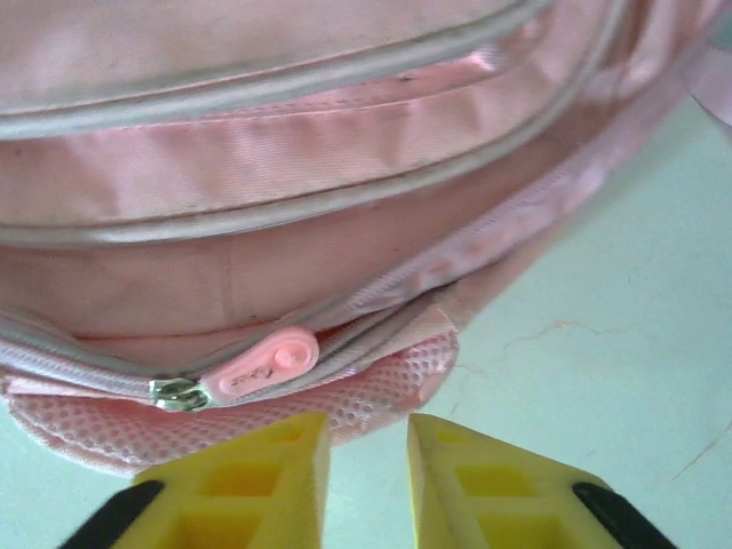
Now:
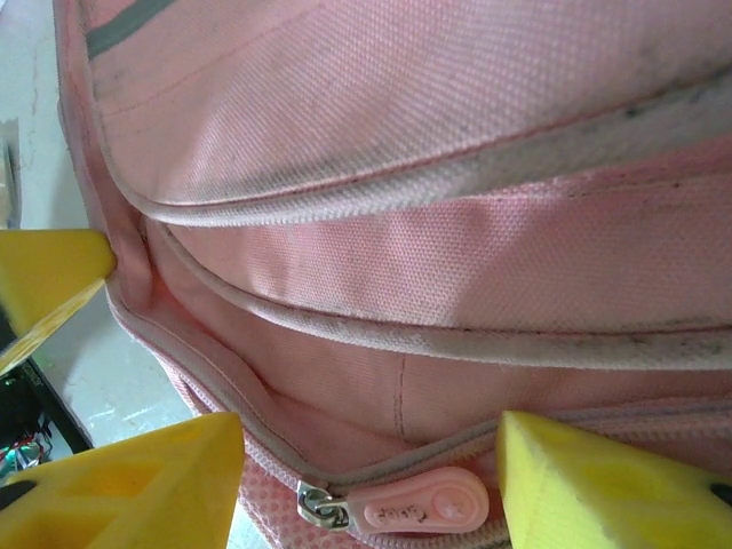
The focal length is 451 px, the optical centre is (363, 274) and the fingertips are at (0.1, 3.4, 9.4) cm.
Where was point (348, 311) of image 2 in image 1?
[204, 207]
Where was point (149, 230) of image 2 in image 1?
out of view
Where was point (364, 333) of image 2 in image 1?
[227, 212]
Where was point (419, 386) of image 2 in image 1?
[245, 273]
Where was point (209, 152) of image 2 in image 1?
[64, 61]
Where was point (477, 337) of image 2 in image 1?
[325, 195]
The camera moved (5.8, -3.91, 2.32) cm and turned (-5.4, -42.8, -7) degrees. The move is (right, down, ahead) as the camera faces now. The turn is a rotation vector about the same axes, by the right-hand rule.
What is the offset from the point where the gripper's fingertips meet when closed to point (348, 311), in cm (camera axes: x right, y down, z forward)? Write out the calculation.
Match in image 1: (204, 207)
Lens distortion: small
Corrected for the turn = (204, 207) rotated by (5.4, 42.8, 7) degrees = (571, 160)
Disparity in x = 571 - 348 = 223 px
Pixels from centre = 571 - 363 = 208 px
Depth = (focal length * move right - pixels from centre * move ahead) / disparity = (451 * 5.8 - 208 * 2.32) / 223 = (2615.8 - 482.56) / 223 = 2133.24 / 223 = 9.6 cm
Right of the camera = (x - centre x) * depth / focal length = (348 - 363) * 9.6 / 451 = -0.3 cm
Down from the camera = (y - centre y) * depth / focal length = (311 - 274) * 9.6 / 451 = 0.8 cm
Offset = (right, down, depth) - fingertips = (-0.3, 0.8, 9.6) - (0.1, 3.4, 9.4) = (-0.4, -2.6, 0.2) cm
Is that point where the fingertips would close? no
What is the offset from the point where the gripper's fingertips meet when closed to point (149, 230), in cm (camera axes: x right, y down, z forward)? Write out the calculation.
Match in image 1: out of view, so can't triangulate
Estimated depth ≈ 16.1 cm
Right of the camera = (x - centre x) * depth / focal length = (149 - 363) * 16.1 / 451 = -7.6 cm
Down from the camera = (y - centre y) * depth / focal length = (230 - 274) * 16.1 / 451 = -1.6 cm
Offset = (right, down, depth) - fingertips = (-7.6, -1.6, 16.1) - (0.1, 3.4, 9.4) = (-7.7, -5.0, 6.7) cm
Is that point where the fingertips would close? no
